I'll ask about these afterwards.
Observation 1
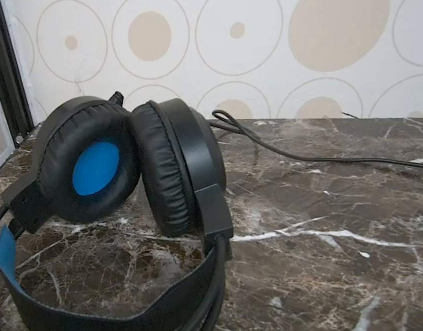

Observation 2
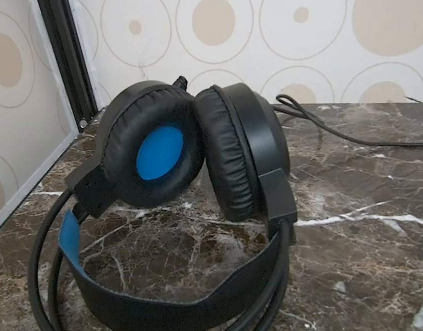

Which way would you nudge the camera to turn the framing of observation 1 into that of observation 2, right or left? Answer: left
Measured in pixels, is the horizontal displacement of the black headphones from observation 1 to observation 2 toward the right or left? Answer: right
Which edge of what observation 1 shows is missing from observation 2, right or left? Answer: right
